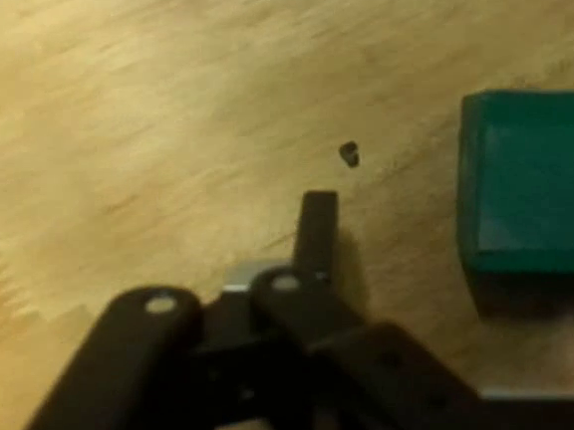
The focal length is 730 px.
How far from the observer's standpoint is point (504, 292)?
174mm

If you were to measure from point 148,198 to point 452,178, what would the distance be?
7.4 cm

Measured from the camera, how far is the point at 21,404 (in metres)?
0.189

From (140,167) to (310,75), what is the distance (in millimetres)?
47

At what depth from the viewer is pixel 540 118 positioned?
0.468 ft

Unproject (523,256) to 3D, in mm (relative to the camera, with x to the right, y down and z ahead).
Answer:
(48, 8, 144)

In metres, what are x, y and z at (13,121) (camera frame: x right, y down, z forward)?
(-0.066, -0.023, 0.185)

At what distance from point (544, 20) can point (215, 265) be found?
9.9 cm

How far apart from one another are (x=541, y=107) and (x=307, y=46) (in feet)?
0.198

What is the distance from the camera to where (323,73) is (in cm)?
17.6

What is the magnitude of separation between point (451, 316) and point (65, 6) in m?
0.120

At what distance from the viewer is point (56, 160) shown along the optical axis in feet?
0.606

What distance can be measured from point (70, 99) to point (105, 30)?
19 millimetres

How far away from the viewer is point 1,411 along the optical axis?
189mm

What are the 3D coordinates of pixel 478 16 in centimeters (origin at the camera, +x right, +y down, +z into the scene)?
(4.6, -4.8, 17.1)

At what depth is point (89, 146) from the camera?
7.23 inches

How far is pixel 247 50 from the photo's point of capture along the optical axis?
0.178 meters

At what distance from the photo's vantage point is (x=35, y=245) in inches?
7.33
